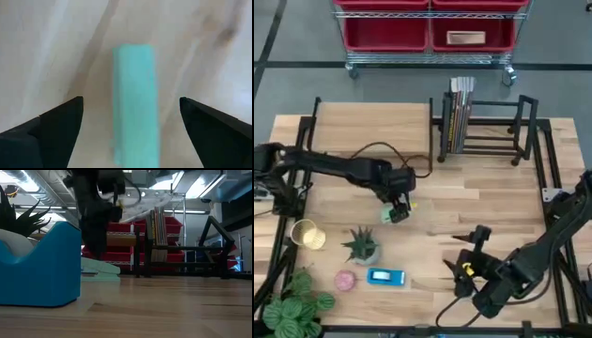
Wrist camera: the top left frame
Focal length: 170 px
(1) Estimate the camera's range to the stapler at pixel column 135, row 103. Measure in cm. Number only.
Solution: 16.7
